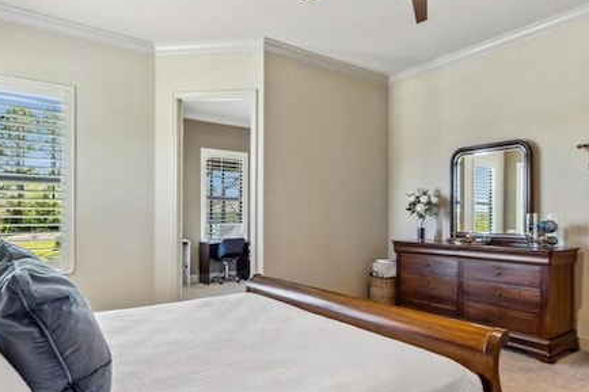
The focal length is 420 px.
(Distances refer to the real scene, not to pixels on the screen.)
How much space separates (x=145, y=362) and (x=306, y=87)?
356 centimetres

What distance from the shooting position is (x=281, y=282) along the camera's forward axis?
8.41 feet

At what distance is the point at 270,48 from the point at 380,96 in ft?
5.19

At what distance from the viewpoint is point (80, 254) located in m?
3.90

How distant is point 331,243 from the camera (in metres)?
4.63

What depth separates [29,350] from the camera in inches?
42.5

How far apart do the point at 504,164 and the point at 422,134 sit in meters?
1.06

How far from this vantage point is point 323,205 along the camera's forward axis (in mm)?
4579

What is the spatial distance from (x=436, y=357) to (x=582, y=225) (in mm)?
2730

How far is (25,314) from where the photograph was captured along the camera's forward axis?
1083mm

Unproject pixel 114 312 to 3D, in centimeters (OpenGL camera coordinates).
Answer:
(-92, -61, -224)

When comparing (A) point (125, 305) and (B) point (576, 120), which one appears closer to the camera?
(B) point (576, 120)

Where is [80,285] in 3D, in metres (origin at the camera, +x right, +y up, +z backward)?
(-1.87, -0.80, -3.87)

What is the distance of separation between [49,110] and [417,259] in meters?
3.62

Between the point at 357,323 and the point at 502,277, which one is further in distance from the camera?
the point at 502,277

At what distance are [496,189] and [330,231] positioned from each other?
5.76 ft

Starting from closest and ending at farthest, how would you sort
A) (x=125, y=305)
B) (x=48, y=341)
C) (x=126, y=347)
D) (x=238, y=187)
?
1. (x=48, y=341)
2. (x=126, y=347)
3. (x=125, y=305)
4. (x=238, y=187)

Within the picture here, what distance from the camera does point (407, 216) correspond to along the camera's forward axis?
4899 mm

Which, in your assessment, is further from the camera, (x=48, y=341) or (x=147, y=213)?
(x=147, y=213)

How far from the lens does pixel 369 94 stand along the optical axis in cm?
505

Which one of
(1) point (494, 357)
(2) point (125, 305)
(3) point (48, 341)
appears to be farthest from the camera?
(2) point (125, 305)

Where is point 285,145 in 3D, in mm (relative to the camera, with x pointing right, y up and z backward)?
(-75, 503, -4342)

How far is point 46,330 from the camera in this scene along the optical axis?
3.58ft
